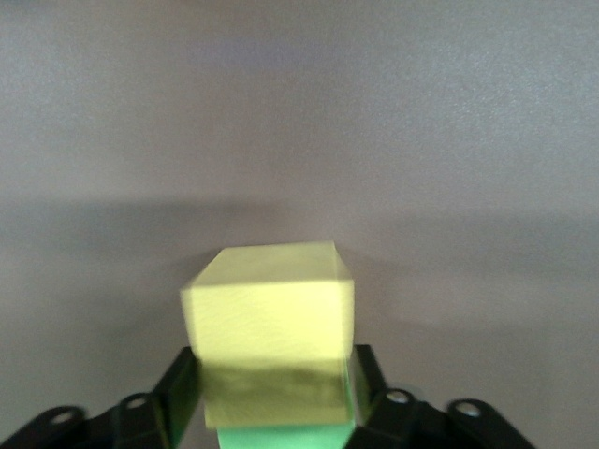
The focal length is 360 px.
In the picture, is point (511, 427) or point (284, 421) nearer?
point (511, 427)

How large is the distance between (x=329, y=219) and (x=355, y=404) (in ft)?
0.30

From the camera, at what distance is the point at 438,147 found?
18.0cm

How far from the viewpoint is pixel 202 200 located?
19.3 centimetres

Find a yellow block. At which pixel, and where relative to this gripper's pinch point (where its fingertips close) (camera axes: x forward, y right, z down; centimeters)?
(271,317), offset (-3.2, 0.0, -2.7)

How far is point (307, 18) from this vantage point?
172 mm

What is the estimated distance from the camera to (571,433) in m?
0.20

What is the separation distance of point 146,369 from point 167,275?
0.06 meters

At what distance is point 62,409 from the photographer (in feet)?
0.34

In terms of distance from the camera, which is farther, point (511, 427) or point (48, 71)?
point (48, 71)

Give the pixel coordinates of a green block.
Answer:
[281, 437]

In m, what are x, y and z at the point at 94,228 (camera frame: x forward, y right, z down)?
(0.201, -0.116, 0.002)

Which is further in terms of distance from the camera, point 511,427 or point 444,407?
point 444,407

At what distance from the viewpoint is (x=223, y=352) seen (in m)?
0.13

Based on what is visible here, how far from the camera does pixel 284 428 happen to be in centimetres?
14.0

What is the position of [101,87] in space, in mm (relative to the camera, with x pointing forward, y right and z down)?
(185, -103, -71)

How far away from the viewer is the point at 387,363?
0.672 feet

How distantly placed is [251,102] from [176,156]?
0.159 ft

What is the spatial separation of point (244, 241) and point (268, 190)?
31 mm
